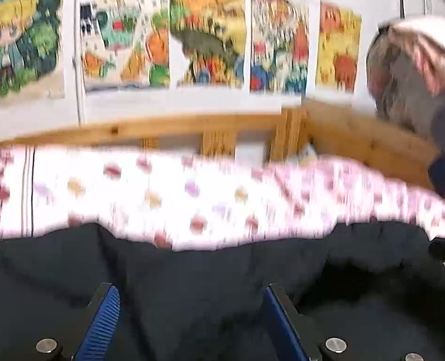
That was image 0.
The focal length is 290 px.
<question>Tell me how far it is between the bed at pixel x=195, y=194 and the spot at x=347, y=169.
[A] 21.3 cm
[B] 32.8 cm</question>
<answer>B</answer>
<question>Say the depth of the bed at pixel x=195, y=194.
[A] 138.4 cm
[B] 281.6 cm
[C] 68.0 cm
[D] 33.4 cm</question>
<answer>D</answer>
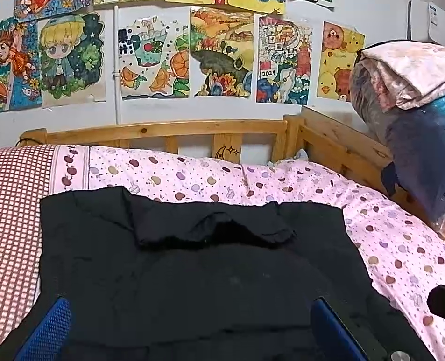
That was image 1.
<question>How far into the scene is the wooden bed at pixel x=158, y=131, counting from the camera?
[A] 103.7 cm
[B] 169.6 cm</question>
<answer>A</answer>
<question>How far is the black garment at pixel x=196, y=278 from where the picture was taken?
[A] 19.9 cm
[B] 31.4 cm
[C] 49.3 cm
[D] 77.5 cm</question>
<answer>B</answer>
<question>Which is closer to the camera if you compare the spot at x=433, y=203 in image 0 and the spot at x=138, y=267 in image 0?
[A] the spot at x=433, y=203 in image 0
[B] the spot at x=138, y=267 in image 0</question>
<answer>B</answer>
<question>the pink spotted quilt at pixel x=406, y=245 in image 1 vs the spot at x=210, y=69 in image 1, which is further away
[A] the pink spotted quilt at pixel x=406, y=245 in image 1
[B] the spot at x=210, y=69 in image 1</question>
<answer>B</answer>
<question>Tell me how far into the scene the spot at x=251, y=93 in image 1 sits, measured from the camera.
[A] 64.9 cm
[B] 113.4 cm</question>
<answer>B</answer>
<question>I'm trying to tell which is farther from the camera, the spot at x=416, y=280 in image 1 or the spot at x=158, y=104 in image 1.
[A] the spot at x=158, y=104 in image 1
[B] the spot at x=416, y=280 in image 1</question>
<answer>A</answer>
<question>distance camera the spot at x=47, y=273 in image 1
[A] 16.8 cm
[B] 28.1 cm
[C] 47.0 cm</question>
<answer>B</answer>
